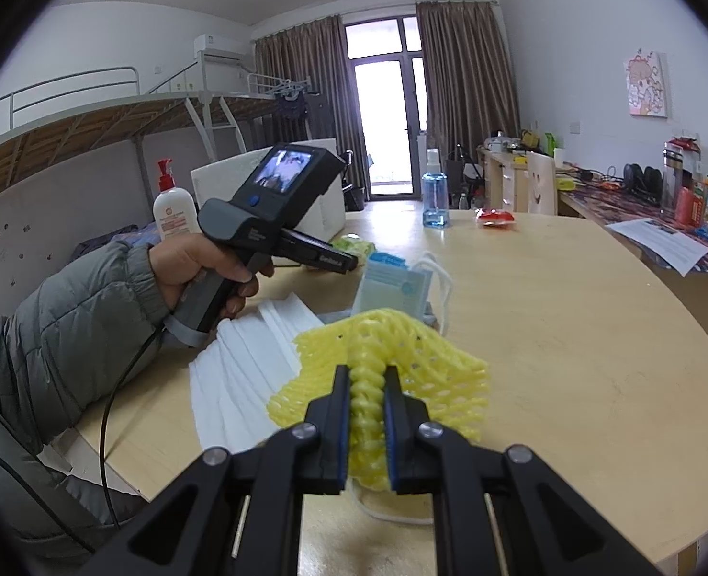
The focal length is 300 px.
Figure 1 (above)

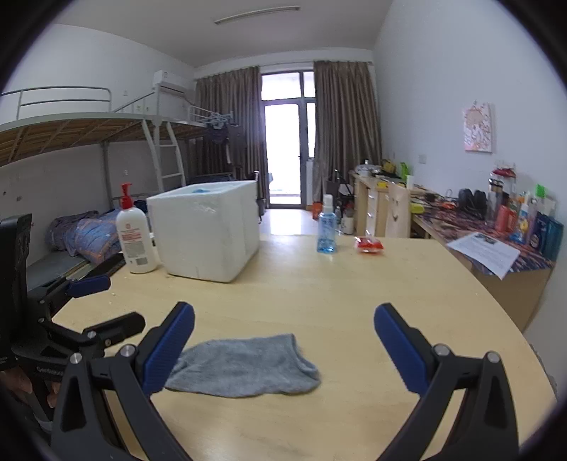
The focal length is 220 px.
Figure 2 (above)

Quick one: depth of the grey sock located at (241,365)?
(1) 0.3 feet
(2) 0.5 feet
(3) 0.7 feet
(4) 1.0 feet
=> 3
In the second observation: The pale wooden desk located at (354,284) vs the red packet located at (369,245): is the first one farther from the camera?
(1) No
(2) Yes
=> 1
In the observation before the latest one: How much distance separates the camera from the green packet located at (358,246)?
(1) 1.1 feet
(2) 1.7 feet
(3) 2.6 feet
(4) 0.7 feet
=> 1
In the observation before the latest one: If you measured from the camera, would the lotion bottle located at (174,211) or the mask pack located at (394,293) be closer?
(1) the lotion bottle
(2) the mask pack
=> 2
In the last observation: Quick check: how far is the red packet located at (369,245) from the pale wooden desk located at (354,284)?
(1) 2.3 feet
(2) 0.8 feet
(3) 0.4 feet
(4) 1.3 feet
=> 3
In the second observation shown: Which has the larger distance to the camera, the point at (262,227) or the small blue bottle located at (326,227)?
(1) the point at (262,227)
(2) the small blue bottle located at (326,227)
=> 1
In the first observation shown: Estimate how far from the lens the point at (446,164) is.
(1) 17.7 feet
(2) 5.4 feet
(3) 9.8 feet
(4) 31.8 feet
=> 3
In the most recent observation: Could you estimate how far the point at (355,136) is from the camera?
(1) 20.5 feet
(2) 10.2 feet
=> 2
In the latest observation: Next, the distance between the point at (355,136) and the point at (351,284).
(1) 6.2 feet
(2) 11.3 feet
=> 2
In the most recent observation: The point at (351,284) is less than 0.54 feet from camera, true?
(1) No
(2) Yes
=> 1
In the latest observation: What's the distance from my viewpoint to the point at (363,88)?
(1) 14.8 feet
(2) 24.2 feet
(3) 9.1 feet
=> 3
